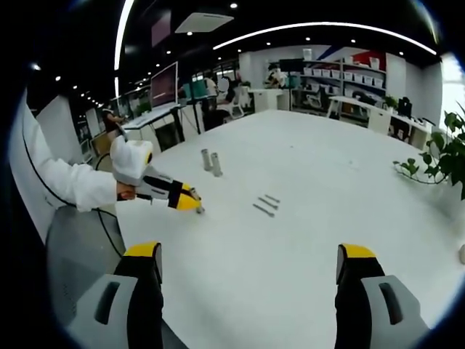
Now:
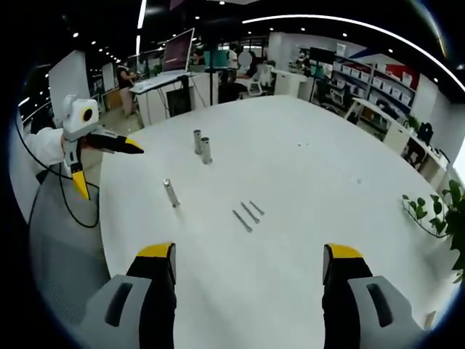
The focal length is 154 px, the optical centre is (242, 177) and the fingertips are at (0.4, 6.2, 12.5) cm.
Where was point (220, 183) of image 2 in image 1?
[235, 187]
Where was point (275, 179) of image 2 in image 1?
[280, 175]
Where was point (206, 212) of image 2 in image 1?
[230, 210]
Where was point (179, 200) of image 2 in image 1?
[203, 207]
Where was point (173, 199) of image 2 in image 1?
[197, 208]
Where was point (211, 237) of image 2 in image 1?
[240, 228]
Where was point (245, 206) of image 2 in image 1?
[263, 198]
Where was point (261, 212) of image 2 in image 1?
[277, 201]
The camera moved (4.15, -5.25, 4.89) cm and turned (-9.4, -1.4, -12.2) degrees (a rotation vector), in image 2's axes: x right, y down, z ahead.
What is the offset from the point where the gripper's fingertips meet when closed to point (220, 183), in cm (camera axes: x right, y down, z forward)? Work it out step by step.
Same point in image 1: (235, 187)
Lens distortion: small
Without the rotation = (235, 187) rotated by (9.4, 1.4, 12.2) degrees = (239, 161)
Disparity in y = 161 − 183 = -22 px
Pixels from centre = 161 − 177 = -16 px
Depth = (focal length × move down − pixels from centre × move ahead) / disparity = (154 × (-5.25) − (-16) × 4.89) / (-22) = (-808.5 − (-78.24)) / (-22) = -730.26 / (-22) = 33.2 cm
Right of the camera = (x − centre x) × depth / focal length = (220 − 242) × 33.2 / 154 = -4.7 cm
Down from the camera = (y − centre y) × depth / focal length = (183 − 177) × 33.2 / 154 = 1.3 cm
Offset = (right, down, depth) − fingertips = (-4.7, 1.3, 33.2) − (0.4, 6.2, 12.5) = (-5.1, -4.9, 20.7) cm
Would the fingertips close on that exact spot? no
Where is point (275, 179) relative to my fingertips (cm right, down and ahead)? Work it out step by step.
Same point in image 1: (280, 175)
Lens distortion: small
Without the rotation = (280, 175) rotated by (9.4, 1.4, 12.2) degrees = (287, 158)
Disparity in y = 158 − 179 = -21 px
Pixels from centre = 158 − 177 = -19 px
Depth = (focal length × move down − pixels from centre × move ahead) / disparity = (154 × (-5.25) − (-19) × 4.89) / (-21) = (-808.5 − (-92.91)) / (-21) = -715.59 / (-21) = 34.1 cm
Right of the camera = (x − centre x) × depth / focal length = (275 − 242) × 34.1 / 154 = 7.3 cm
Down from the camera = (y − centre y) × depth / focal length = (179 − 177) × 34.1 / 154 = 0.4 cm
Offset = (right, down, depth) − fingertips = (7.3, 0.4, 34.1) − (0.4, 6.2, 12.5) = (6.9, -5.8, 21.6) cm
Would the fingertips close on that exact spot? no
